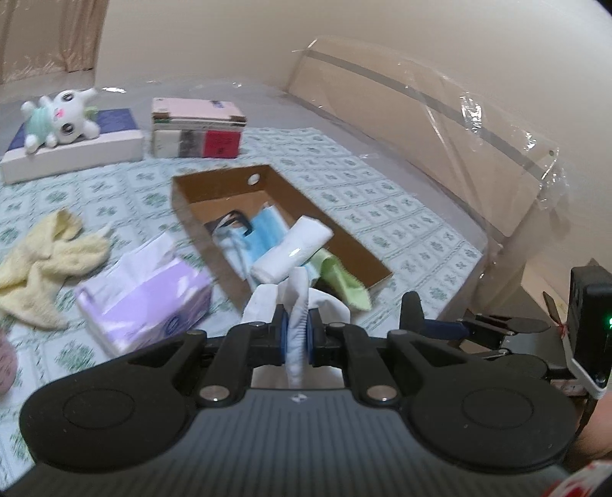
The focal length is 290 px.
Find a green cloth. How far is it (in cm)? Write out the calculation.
Location: (344, 283)
Opposite edges: (314, 254), (369, 310)
Size in pixels = √((369 − 314)² + (310 − 254)²) = 78 px
Real size ≈ 10.3 cm
Distance from the camera = focal length × real size ÷ size in pixels = 290 × 10.3 ÷ 78 = 38.3 cm
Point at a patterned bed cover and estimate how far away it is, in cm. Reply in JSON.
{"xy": [383, 190], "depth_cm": 86.2}
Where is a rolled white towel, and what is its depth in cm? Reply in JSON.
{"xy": [292, 249], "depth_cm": 37.9}
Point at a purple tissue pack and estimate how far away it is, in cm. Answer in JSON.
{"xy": [148, 298], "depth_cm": 25.4}
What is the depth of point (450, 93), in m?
1.041
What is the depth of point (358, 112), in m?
1.383
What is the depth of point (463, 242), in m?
0.782
